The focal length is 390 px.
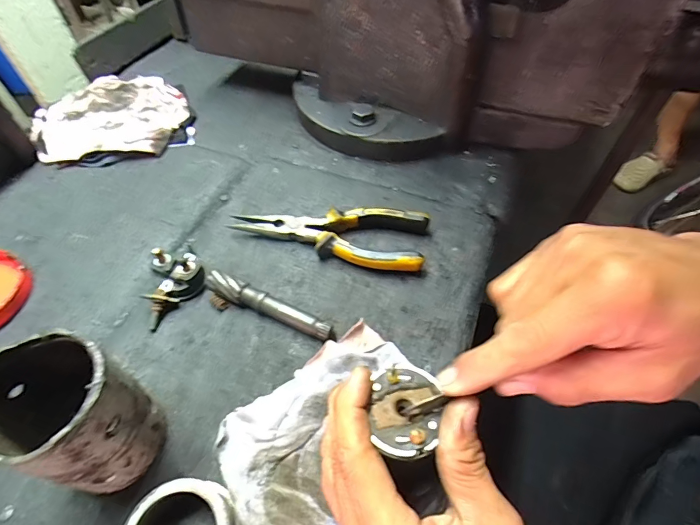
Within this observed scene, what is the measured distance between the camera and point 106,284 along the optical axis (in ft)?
1.178

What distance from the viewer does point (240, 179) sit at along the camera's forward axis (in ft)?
1.490

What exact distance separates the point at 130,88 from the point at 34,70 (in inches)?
9.48

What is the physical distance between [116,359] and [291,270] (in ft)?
0.530

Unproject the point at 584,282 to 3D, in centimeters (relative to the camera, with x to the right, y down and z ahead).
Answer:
(10.0, 0.8, 16.5)

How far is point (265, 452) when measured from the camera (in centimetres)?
27.0

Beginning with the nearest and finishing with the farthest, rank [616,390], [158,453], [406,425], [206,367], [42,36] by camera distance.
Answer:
[616,390]
[406,425]
[158,453]
[206,367]
[42,36]

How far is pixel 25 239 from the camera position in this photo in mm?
393

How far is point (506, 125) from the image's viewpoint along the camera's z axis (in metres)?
0.436

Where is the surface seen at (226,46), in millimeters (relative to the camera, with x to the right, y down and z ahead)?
(-160, -279, 502)

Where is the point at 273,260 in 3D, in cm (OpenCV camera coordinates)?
(-7.5, -0.2, 37.7)

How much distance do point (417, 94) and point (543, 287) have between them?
0.314 metres

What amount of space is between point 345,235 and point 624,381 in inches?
10.55

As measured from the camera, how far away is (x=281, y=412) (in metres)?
0.283

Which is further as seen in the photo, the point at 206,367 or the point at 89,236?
the point at 89,236

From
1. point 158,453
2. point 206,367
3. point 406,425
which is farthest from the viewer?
point 206,367

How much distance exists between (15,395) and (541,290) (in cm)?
29.5

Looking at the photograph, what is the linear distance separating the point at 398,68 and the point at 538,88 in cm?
14.6

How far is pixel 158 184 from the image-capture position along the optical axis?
440 millimetres

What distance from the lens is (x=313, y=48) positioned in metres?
0.460

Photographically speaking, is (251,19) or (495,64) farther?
(251,19)

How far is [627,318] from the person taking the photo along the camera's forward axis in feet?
0.516

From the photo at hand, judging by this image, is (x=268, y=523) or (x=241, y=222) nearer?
(x=268, y=523)
